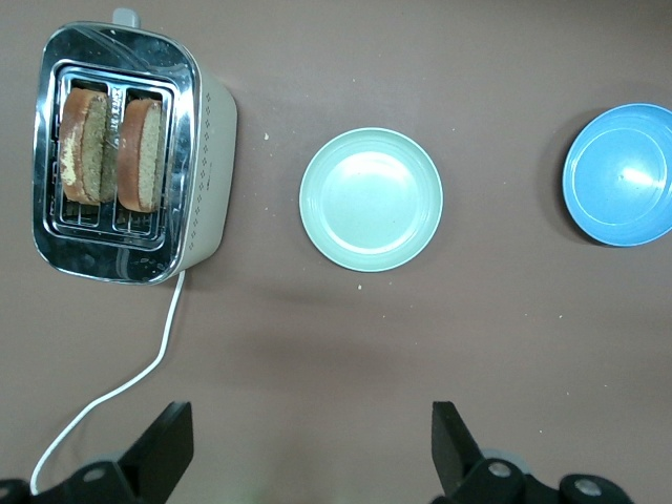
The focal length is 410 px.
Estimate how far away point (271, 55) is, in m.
0.556
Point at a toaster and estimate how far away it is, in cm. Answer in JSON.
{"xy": [210, 168], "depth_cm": 45.9}
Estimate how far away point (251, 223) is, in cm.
59.0
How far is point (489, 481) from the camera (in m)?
0.100
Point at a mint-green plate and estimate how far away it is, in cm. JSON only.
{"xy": [371, 198], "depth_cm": 58.2}
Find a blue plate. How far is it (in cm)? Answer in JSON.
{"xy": [622, 173], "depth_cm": 58.1}
